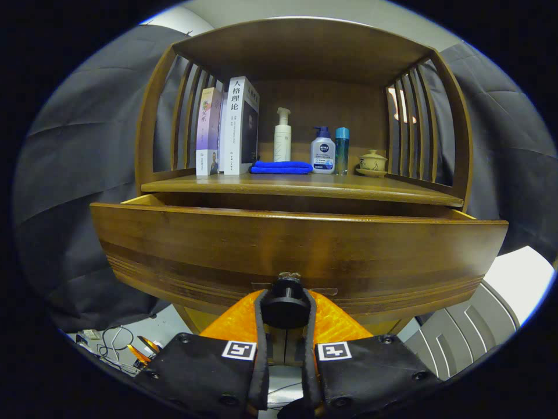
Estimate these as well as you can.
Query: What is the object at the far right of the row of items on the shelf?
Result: It is a small lidded vessel with a knob on top.
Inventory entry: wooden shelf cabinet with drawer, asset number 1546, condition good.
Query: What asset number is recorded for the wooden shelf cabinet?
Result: Asset number 1546
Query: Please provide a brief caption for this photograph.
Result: Robotic gripper before a wooden cabinet
Query: What distance is the lotion bottle at (323, 151) from the camera at?
Result: Around 44cm
Query: i need the depth for the white pump bottle at (282, 135)
Result: Around 44cm
Query: Work out which of the wooden drawer at (297, 250) and the small lidded cup at (372, 162) is closer to the camera.
Result: The wooden drawer
Query: depth of the countertop stand books at (230, 128)
Result: Around 35cm
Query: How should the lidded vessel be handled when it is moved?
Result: Gently, keeping it upright and the lid in place
